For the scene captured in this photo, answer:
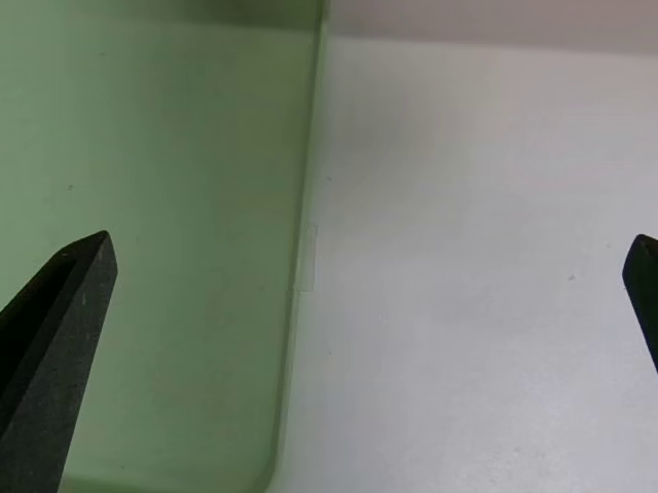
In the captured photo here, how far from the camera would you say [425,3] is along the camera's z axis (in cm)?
31.9

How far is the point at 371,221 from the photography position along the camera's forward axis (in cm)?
31.3

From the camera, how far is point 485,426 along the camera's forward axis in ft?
0.989

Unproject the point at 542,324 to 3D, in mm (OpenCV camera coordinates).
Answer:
(96, 35, 303)

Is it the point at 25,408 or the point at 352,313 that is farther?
the point at 352,313

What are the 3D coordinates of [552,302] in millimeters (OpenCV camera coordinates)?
(101, 26, 304)

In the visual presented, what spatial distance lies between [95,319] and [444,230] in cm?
21.4

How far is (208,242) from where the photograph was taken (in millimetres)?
316

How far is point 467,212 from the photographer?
310mm

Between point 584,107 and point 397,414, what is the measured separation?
163mm

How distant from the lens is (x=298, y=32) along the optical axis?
0.321 m

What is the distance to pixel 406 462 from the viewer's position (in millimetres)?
303

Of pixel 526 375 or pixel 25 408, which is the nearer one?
pixel 25 408

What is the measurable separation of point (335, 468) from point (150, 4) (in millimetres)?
237

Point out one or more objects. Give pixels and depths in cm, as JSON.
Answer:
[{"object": "tray", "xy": [221, 222], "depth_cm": 31.6}]

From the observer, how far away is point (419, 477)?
302 mm

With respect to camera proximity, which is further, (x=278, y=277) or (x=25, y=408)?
(x=278, y=277)

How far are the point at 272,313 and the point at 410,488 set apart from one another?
0.336 feet
